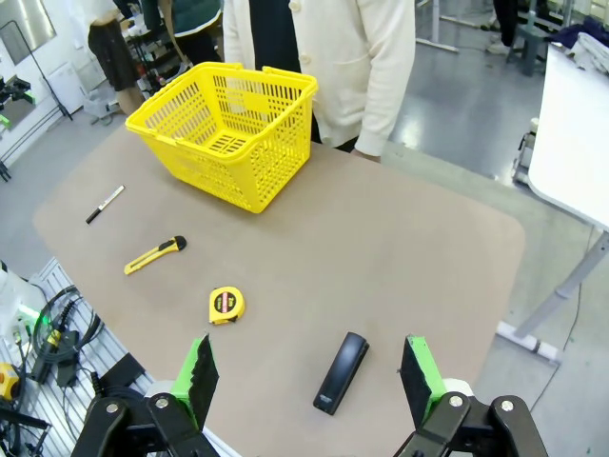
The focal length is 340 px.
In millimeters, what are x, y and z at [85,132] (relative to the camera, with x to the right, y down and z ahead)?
(-2247, -1058, 2901)

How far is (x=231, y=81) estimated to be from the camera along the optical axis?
2.355 feet

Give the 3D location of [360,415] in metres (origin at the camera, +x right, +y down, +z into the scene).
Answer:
(0.077, 0.251, 0.435)

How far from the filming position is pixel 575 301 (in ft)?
4.22

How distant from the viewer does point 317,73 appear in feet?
2.28

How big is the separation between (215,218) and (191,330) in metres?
0.24

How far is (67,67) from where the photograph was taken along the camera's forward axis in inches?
115.20

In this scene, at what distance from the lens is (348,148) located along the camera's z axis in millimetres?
873

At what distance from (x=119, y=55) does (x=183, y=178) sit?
1.68 metres

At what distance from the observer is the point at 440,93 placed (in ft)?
7.79

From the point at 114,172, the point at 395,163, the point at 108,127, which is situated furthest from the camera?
the point at 108,127

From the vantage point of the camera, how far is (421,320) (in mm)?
503

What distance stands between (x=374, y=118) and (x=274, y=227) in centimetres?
31.9

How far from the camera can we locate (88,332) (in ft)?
2.31

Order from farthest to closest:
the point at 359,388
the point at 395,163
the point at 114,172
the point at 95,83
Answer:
the point at 95,83, the point at 395,163, the point at 114,172, the point at 359,388

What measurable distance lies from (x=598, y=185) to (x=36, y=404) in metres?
1.52

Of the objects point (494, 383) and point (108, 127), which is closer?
point (494, 383)

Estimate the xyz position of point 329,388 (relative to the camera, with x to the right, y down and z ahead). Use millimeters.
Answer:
(32, 203, 427)

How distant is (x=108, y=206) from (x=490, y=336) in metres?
0.88

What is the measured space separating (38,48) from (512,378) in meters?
4.89

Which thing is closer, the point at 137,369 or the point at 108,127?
the point at 137,369

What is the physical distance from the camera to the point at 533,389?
1118 mm

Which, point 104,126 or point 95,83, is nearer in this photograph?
point 104,126
